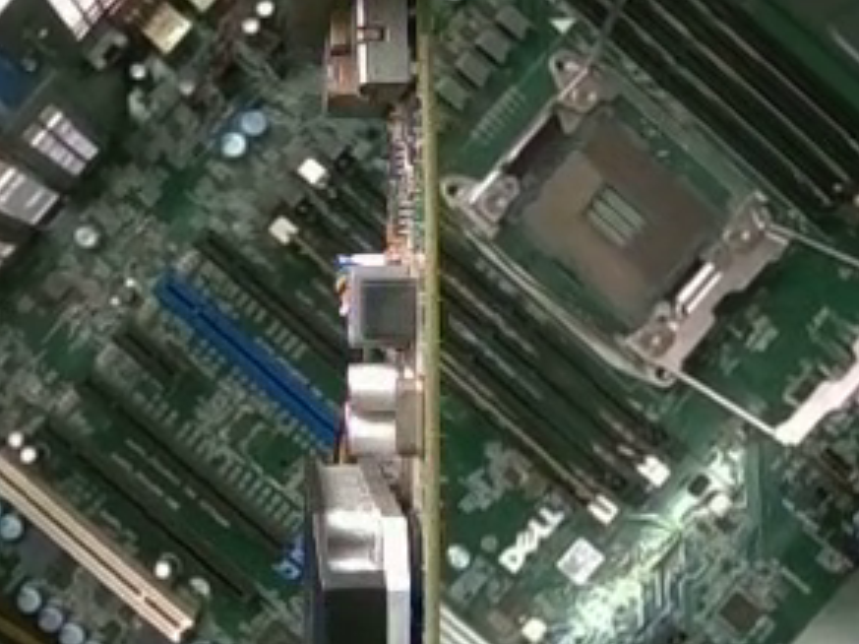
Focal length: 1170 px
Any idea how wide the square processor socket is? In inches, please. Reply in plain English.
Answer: Somewhere near 2.2 inches.
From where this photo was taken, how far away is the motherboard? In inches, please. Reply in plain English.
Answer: The camera is 15.5 inches from the motherboard.
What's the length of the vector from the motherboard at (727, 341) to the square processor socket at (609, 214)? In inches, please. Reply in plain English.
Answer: They're about 2.3 inches apart.
